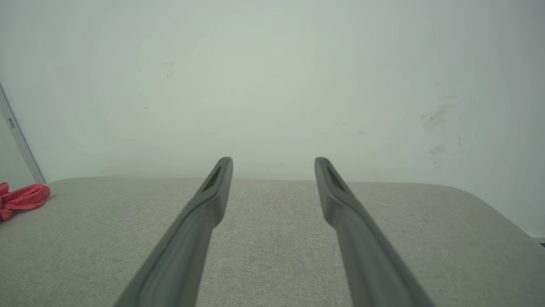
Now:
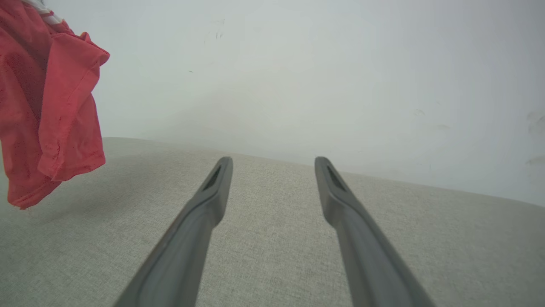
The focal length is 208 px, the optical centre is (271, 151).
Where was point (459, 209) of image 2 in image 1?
[372, 195]
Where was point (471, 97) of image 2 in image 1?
[378, 107]
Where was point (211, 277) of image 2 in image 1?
hidden
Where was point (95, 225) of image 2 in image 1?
[67, 256]
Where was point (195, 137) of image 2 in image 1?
[156, 168]
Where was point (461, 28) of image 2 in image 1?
[360, 57]
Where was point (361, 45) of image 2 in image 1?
[289, 76]
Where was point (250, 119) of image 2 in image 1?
[207, 145]
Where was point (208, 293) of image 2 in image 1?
hidden
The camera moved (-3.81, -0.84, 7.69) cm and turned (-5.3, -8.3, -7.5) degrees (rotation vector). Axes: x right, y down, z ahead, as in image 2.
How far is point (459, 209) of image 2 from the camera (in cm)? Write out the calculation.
Same point in image 1: (372, 195)
Lens distortion: too large to triangulate
Depth ≈ 30.0 cm
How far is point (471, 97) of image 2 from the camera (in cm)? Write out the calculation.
Same point in image 1: (378, 107)
Lens distortion: too large to triangulate
Depth ≈ 41.1 cm
